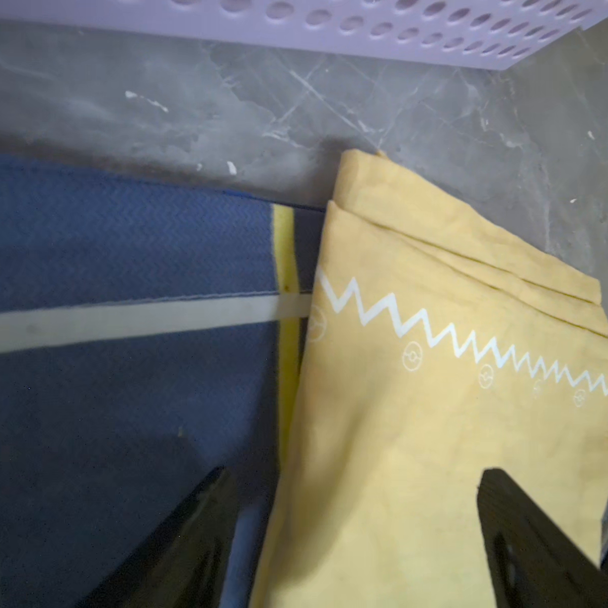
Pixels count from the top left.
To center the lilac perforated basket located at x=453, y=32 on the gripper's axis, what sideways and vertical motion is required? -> 1.8 inches to the right / 4.6 inches up
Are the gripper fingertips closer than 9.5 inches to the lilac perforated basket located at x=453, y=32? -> Yes
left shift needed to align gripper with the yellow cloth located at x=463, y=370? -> No
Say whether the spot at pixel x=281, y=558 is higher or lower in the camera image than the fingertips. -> Lower
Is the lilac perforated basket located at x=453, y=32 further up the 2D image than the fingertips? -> Yes
